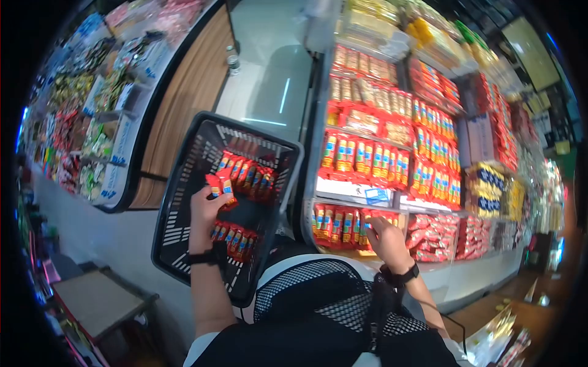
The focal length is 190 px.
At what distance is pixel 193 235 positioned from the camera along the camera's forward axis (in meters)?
0.347

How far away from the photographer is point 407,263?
338 mm

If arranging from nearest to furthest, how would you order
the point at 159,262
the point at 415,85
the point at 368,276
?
the point at 368,276
the point at 159,262
the point at 415,85

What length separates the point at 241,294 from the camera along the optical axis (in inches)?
17.11

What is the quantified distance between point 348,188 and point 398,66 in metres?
0.544

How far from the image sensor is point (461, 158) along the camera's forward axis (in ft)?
1.830

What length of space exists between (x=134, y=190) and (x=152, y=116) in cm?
32.6

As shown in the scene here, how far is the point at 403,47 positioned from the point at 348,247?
75.4 cm

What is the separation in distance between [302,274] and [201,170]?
0.444 meters

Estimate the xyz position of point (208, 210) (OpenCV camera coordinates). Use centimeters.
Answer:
(-20.6, 5.6, 37.5)

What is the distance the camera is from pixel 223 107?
129.6cm

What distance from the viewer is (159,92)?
1.907 feet

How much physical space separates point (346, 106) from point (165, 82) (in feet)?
2.623

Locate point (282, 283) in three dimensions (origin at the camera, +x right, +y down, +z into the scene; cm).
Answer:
(-4.3, 20.2, 34.7)

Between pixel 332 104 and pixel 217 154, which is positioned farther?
pixel 217 154

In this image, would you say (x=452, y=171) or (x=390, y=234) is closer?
(x=390, y=234)

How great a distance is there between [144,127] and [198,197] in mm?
531

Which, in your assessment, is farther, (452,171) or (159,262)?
(452,171)

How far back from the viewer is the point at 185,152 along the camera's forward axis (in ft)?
1.459

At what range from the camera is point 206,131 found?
520 mm

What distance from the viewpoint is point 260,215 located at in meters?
0.689

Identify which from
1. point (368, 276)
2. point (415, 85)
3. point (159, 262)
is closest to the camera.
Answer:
point (368, 276)

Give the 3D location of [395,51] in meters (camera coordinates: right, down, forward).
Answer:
(0.352, -0.511, 0.523)
